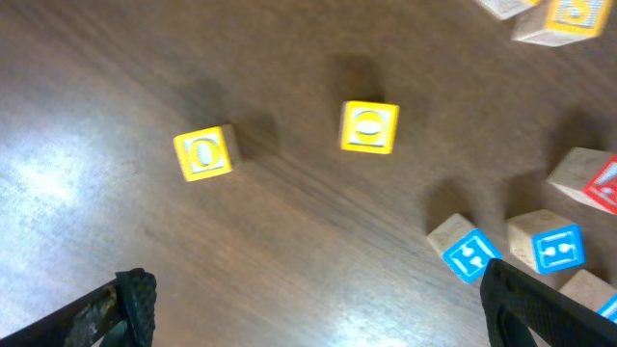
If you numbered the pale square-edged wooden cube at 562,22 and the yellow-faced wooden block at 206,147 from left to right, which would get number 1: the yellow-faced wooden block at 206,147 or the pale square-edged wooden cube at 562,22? the yellow-faced wooden block
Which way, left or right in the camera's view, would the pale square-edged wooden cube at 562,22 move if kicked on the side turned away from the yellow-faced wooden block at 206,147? left
